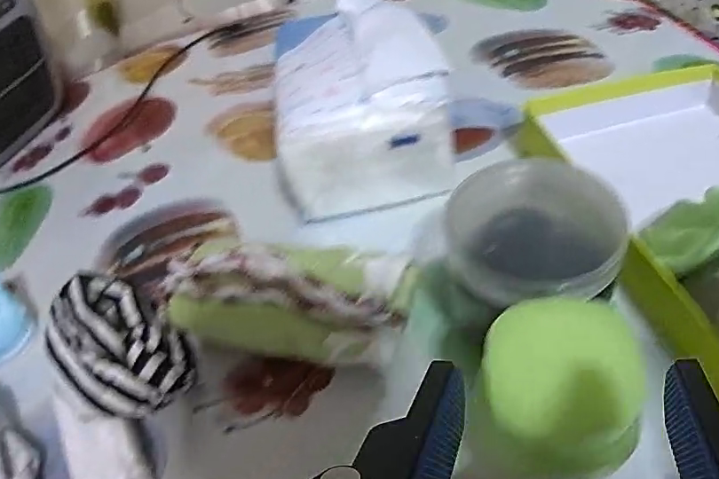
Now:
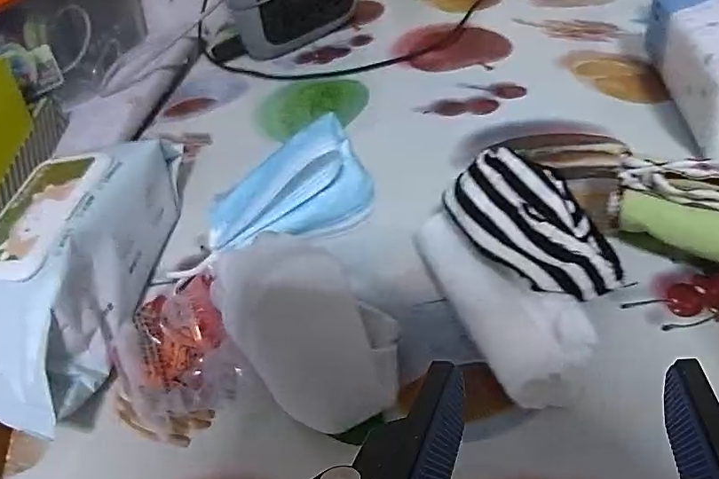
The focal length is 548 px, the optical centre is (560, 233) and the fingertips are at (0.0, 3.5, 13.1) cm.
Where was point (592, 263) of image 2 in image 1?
[126, 384]
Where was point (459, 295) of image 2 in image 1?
[59, 422]
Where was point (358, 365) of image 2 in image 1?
out of view
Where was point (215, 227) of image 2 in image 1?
out of view
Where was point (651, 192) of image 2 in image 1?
[185, 296]
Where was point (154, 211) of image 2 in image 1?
out of view
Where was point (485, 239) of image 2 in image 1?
[60, 370]
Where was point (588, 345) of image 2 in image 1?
[131, 464]
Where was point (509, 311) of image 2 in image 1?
[82, 436]
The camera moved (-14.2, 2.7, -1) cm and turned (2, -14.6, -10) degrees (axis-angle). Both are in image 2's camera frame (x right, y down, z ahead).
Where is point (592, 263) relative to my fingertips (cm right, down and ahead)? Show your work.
Match in image 1: (126, 384)
Lens distortion: too large to triangulate
Depth by eye ≈ 20.0 cm
Right of the camera = (x − centre x) × depth / focal length = (592 − 560) × 20.0 / 548 = 1.2 cm
Down from the camera = (y − centre y) × depth / focal length = (263 − 233) × 20.0 / 548 = 1.1 cm
From the fingertips = (right, down, depth) − fingertips = (1.2, 1.1, 20.0) − (0.0, 3.5, 13.1) = (1.2, -2.4, 6.9) cm
Between the fingers? no
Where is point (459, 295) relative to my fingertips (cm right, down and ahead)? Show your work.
Match in image 1: (59, 422)
Lens distortion: too large to triangulate
Depth by eye ≈ 20.6 cm
Right of the camera = (x − centre x) × depth / focal length = (459 − 560) × 20.6 / 548 = -3.8 cm
Down from the camera = (y − centre y) × depth / focal length = (295 − 233) × 20.6 / 548 = 2.3 cm
From the fingertips = (right, down, depth) − fingertips = (-3.8, 2.3, 20.6) − (0.0, 3.5, 13.1) = (-3.8, -1.2, 7.5) cm
Between the fingers? no
